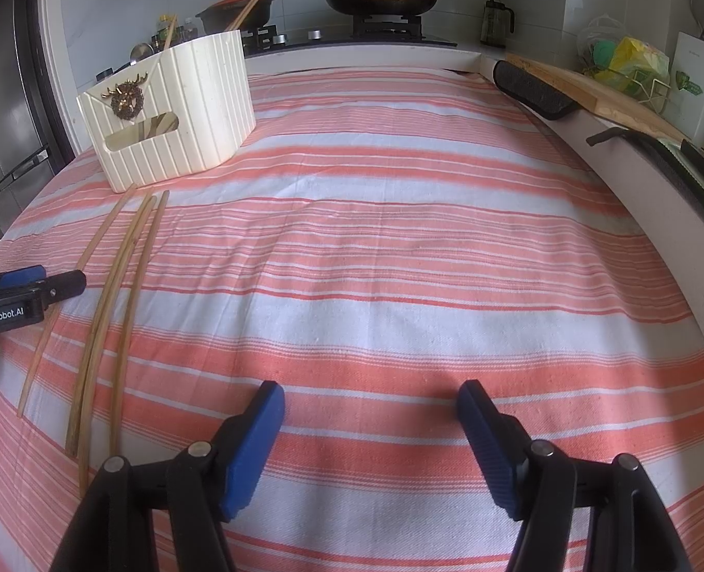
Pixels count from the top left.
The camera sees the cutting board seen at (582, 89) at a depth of 21 cm.
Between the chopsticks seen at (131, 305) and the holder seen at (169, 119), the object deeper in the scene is the holder.
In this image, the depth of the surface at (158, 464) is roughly 7 cm.
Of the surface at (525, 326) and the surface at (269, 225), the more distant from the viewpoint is the surface at (269, 225).
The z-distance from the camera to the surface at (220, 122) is 24 cm.
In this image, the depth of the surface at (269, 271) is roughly 17 cm.
